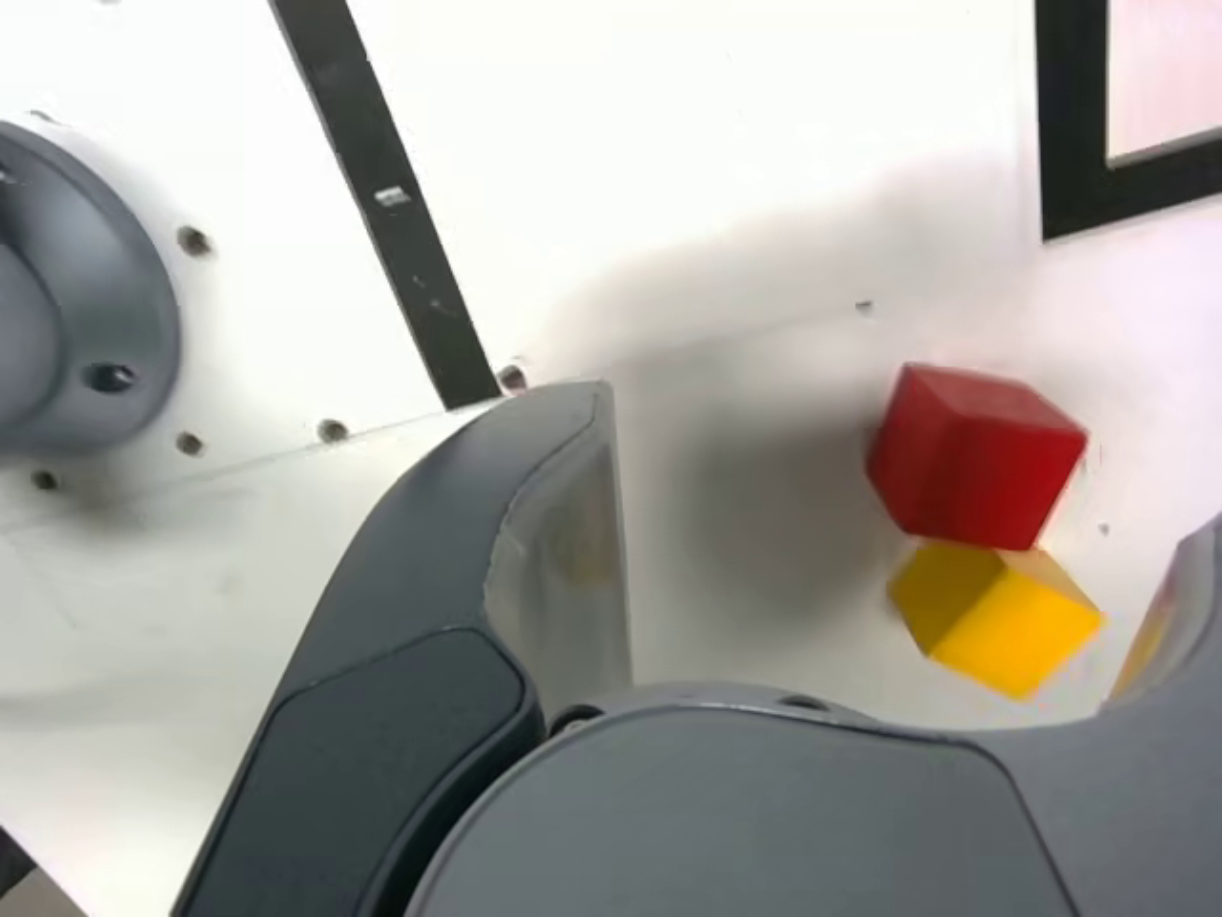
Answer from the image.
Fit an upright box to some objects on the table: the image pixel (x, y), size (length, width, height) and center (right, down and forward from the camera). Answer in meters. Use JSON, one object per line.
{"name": "red cube", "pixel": [970, 457], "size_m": [0.040, 0.039, 0.044], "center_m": [0.105, -0.004, 0.223]}

